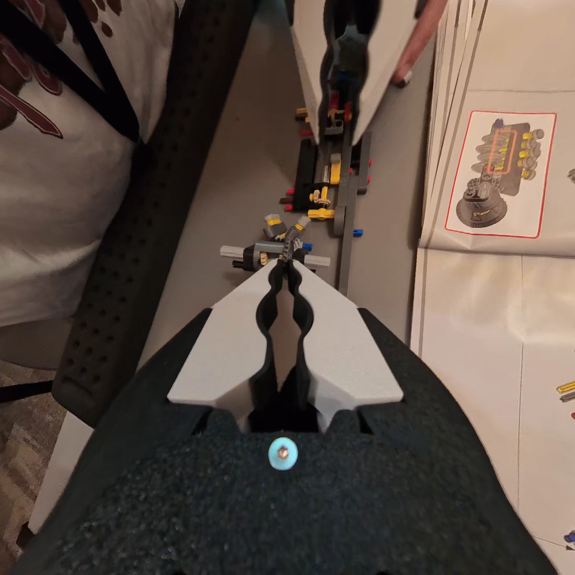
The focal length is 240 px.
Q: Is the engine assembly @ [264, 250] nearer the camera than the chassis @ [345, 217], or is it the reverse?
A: the engine assembly
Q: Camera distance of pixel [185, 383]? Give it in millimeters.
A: about 68 millimeters
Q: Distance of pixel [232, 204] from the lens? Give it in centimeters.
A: about 25.5 centimeters
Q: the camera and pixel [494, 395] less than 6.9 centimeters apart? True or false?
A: false
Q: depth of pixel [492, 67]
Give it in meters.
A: about 0.188 meters
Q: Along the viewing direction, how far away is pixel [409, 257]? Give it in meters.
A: about 0.193 meters
